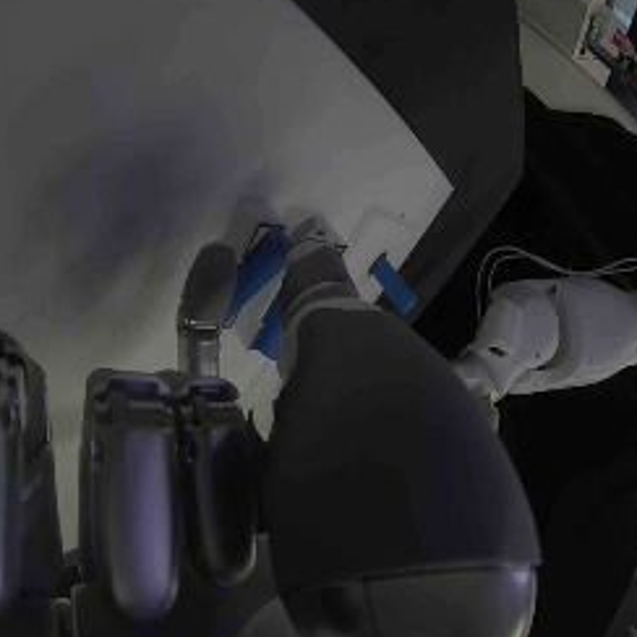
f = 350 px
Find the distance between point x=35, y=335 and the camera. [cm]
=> Close to 10.7 cm.
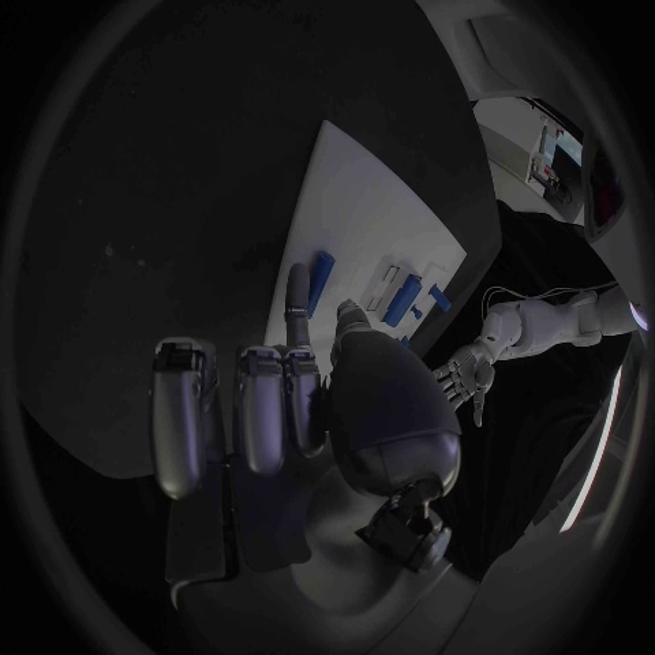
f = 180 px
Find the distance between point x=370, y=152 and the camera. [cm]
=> Close to 11.6 cm.
